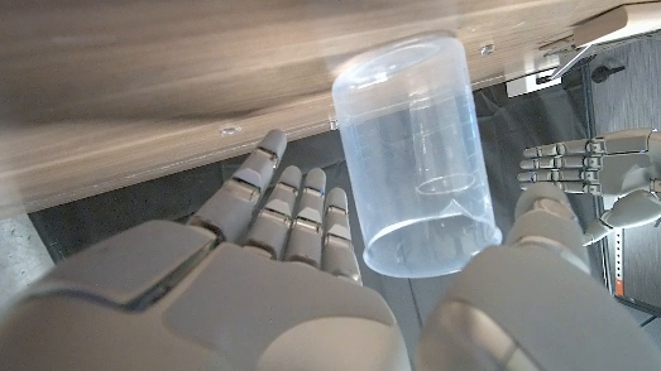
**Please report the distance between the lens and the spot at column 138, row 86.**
About 0.090 metres

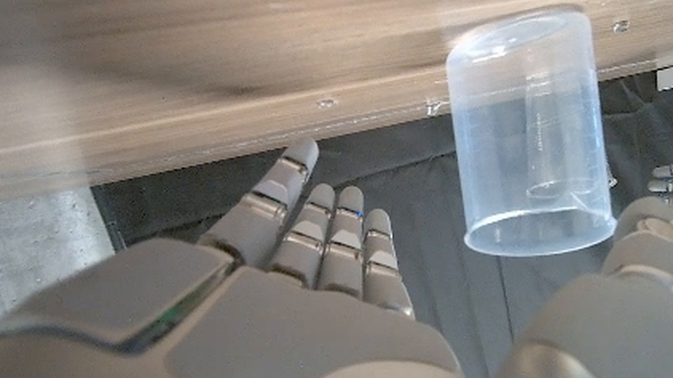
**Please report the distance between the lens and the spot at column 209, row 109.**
About 0.223 metres

